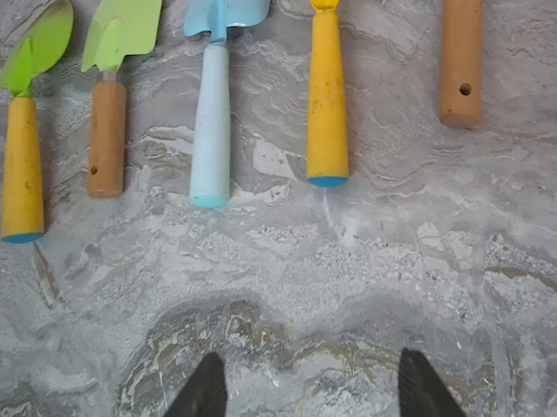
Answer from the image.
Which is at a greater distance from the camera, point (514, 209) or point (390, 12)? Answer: Point (390, 12)
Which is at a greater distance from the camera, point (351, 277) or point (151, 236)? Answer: Point (151, 236)
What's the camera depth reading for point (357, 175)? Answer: 24.6 centimeters
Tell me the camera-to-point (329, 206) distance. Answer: 25.0 centimeters
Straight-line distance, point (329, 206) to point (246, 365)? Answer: 10.0 centimeters
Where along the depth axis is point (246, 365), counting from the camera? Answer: 25.3 centimeters
